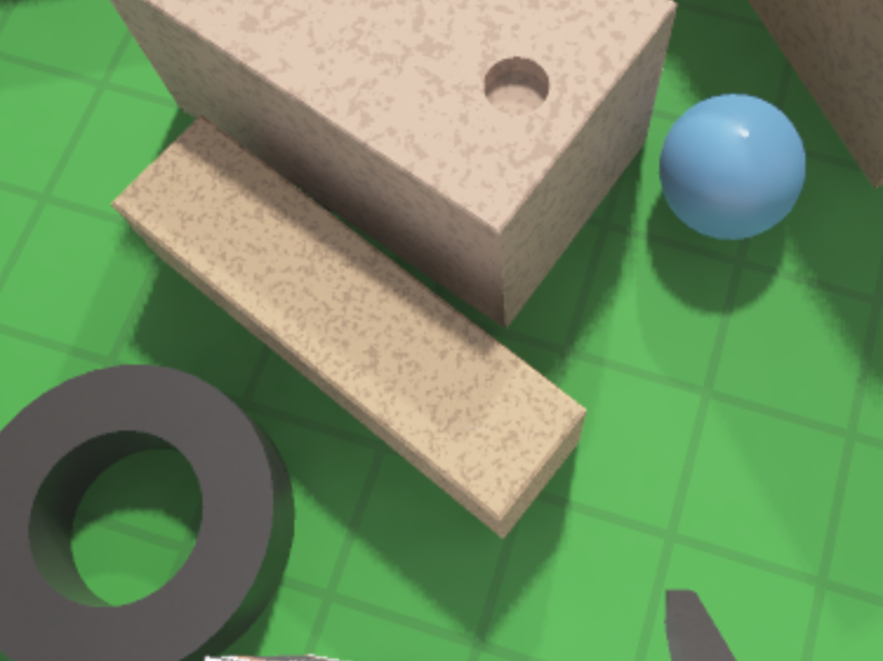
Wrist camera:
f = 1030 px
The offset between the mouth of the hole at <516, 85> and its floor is 0.5cm.
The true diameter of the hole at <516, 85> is 1.2cm.
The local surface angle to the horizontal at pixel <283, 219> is 0 degrees.
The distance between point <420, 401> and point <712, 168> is 7.4cm.
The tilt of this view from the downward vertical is 18 degrees.
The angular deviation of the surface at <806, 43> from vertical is 0 degrees.
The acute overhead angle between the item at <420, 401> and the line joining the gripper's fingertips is 39 degrees.
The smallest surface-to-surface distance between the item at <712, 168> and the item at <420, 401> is 4.9cm.
